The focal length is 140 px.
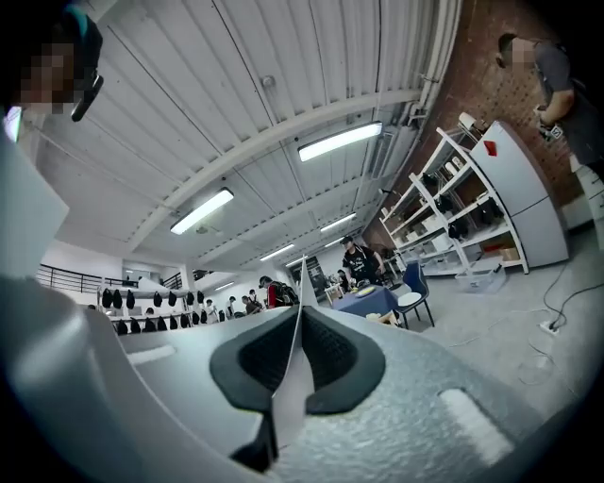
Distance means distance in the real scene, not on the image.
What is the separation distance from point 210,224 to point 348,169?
117.59 inches

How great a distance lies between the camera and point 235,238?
3331 millimetres

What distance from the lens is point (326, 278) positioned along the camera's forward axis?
492.7 centimetres

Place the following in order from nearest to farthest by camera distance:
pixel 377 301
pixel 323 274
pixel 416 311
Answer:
pixel 377 301 < pixel 416 311 < pixel 323 274

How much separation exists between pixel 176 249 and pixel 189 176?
2.115 m

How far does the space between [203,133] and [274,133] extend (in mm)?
780

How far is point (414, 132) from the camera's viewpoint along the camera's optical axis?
1739mm

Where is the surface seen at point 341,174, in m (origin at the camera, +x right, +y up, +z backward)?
(0.793, 1.332, -2.718)

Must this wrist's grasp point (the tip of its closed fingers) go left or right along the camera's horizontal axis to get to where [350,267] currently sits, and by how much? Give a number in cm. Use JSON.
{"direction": "right", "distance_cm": 77.9}

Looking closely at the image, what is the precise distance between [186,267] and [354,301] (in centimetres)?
377.0

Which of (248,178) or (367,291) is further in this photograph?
(248,178)

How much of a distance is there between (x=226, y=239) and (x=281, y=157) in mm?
2382

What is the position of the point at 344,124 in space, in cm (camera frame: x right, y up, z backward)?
(61.0, 165.4, -167.7)

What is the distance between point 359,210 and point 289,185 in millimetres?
3078

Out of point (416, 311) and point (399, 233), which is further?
point (399, 233)

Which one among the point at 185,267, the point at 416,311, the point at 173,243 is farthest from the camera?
the point at 185,267

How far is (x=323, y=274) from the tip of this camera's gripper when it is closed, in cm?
506.2

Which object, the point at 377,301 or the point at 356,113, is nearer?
the point at 377,301

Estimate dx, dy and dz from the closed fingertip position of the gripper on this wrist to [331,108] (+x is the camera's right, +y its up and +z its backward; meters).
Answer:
(0.351, 1.585, -1.207)

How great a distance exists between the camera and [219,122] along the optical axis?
110.6cm

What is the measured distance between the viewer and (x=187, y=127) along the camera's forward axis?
984mm

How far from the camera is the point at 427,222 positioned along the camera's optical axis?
204.5 centimetres

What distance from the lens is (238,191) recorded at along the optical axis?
2117 mm

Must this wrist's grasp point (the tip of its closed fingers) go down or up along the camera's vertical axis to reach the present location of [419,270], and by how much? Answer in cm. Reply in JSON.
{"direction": "down", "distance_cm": 31.0}

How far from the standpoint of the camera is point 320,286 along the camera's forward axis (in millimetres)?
4868

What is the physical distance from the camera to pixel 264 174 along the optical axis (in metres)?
2.054

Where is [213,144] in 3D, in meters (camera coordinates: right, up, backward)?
(-1.012, 1.076, -1.296)
